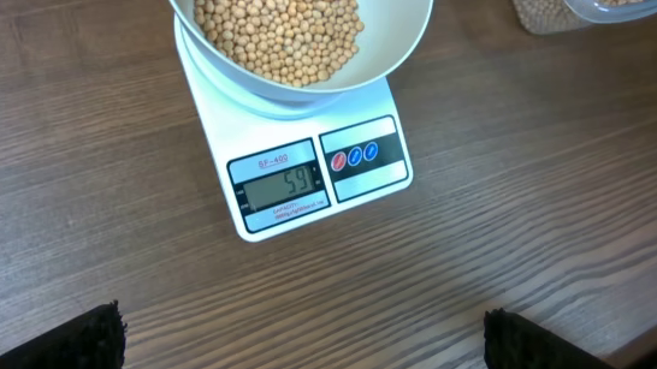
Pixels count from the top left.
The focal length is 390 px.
1. Is the soybeans at (277, 22) more than 400mm from where the picture was taken? Reply YES or NO.
NO.
2. Is the surface at (638, 159) more than 200mm from where the picture was taken? Reply YES or NO.
YES.
3. Is the white kitchen scale at (288, 130) more than 630mm from where the picture was taken? Reply YES or NO.
NO.
